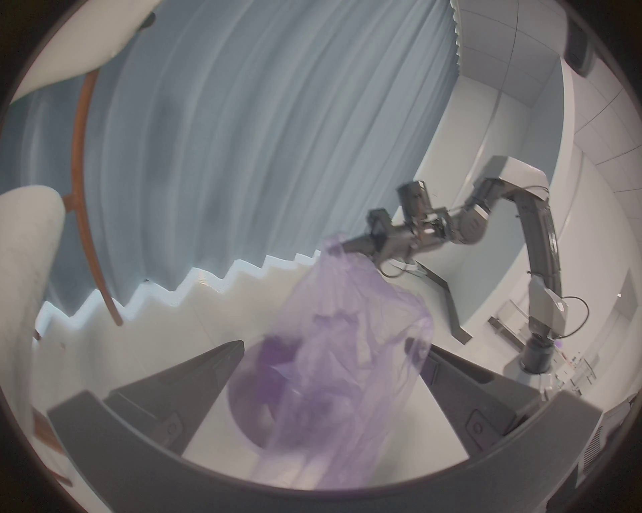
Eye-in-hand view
1. What's the depth of point (476, 220) in this frame?
Approximately 0.229 metres
2. From this vantage point, how far off is point (312, 192)?
Approximately 0.760 metres
3. Which one is more in the foreground, point (298, 186) or point (208, 298)?
Point (208, 298)
4. distance from camera to point (433, 181)?
Approximately 1.719 metres
5. Of point (217, 123) and point (369, 152), which lies nearer to the camera?
Point (217, 123)
